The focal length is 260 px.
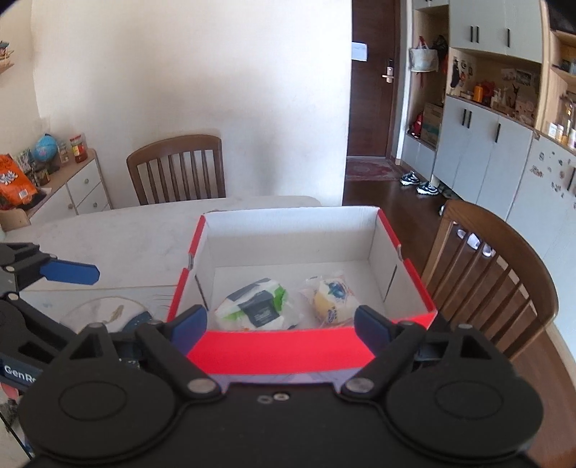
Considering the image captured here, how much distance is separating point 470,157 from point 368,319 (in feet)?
7.220

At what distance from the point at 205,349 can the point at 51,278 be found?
0.167m

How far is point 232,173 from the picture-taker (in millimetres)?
1265

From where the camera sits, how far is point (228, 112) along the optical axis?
1.077m

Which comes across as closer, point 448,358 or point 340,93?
point 448,358

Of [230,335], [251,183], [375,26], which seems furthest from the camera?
[375,26]

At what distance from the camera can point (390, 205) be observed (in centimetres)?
211.5

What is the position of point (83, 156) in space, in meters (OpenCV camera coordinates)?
(-0.986, -0.449, 1.016)

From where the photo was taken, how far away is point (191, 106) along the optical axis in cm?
103.3

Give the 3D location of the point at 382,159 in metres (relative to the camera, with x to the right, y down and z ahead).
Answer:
(1.177, -1.010, 2.861)

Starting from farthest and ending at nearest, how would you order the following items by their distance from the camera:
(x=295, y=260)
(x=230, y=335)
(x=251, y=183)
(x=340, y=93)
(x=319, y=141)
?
(x=251, y=183)
(x=319, y=141)
(x=340, y=93)
(x=295, y=260)
(x=230, y=335)

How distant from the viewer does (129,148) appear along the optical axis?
110.2 cm

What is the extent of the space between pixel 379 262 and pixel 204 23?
1.139m

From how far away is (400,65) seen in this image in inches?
84.74

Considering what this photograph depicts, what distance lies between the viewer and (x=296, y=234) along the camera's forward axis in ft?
1.378

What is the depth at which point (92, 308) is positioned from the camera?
0.376 metres

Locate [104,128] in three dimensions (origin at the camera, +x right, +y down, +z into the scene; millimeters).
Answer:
(-864, -577, 1010)

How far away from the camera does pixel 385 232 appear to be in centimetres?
36.4

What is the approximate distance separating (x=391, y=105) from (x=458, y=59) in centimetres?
108.4

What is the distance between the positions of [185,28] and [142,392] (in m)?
1.266

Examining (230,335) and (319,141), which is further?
(319,141)

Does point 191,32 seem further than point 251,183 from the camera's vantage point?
No

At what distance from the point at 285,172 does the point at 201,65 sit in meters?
0.663
